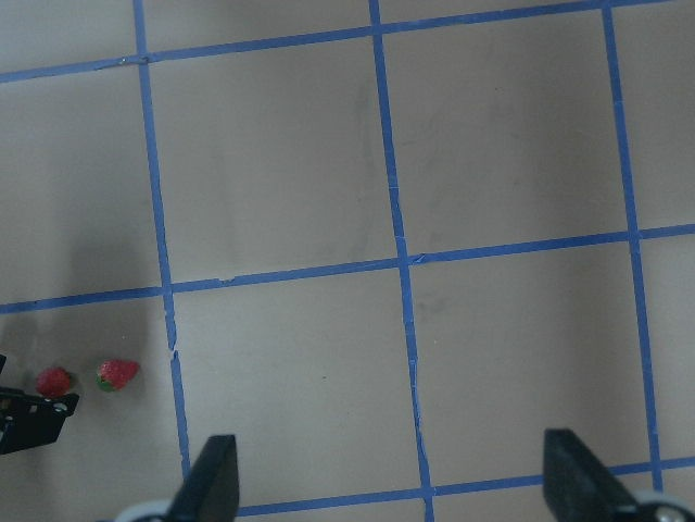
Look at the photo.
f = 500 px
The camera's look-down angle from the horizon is 89°.
